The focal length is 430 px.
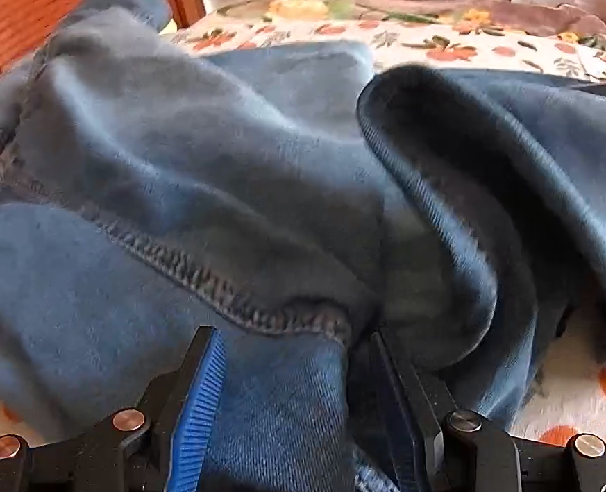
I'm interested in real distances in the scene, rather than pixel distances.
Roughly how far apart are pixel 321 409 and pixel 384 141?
0.070 meters

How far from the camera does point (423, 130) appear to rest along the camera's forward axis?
0.358ft

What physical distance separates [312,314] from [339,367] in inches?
0.77

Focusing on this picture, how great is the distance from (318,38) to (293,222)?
284mm

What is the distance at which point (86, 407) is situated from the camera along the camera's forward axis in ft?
0.379

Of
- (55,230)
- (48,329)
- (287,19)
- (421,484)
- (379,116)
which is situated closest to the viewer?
(421,484)

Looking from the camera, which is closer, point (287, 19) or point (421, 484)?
point (421, 484)

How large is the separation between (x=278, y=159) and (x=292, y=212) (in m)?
0.023

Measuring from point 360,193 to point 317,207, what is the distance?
0.015 meters

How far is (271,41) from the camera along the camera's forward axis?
0.375 metres

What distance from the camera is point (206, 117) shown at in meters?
0.177

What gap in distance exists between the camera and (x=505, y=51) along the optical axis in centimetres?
30.6

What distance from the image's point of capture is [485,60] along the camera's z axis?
29.8 centimetres

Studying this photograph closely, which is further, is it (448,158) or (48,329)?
(48,329)

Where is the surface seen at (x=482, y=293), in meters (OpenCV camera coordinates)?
(0.044, 0.012, 0.099)

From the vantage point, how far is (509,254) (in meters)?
0.105

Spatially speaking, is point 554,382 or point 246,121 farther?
point 246,121

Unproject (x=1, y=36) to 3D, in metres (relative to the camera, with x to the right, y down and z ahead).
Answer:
(-0.653, -0.448, 0.684)

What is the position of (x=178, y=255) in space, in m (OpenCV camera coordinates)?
(-0.043, 0.003, 0.145)

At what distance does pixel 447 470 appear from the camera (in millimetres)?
68

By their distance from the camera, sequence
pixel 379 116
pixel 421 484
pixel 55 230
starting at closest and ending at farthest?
1. pixel 421 484
2. pixel 379 116
3. pixel 55 230

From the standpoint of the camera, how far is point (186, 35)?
17.36 inches

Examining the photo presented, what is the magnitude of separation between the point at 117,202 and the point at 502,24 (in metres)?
1.199
